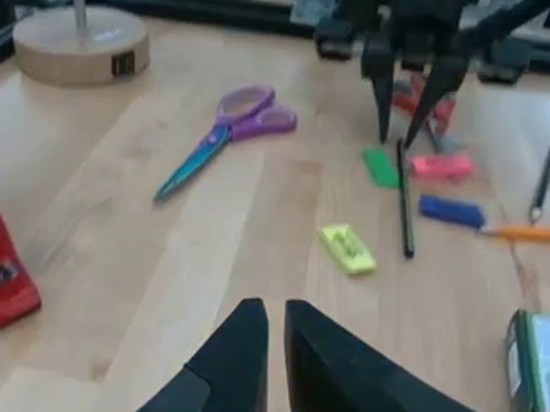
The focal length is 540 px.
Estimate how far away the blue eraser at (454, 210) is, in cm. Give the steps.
Physical size ≈ 4.7 cm
Edge pixels: (418, 203), (483, 217)
Apparent size = √((483 − 418)² + (217 − 203)²) = 66 px
Distance from the camera = focal length × physical size / apparent size = 540 × 4.7 / 66 = 38.5 cm
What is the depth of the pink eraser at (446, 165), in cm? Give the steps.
Physical size ≈ 5.0 cm
Edge pixels: (410, 165), (472, 165)
Apparent size = 472 − 410 = 62 px
Distance from the camera = focal length × physical size / apparent size = 540 × 5.0 / 62 = 43.5 cm
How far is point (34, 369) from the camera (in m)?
0.28
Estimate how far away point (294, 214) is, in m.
0.40
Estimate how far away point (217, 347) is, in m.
0.08
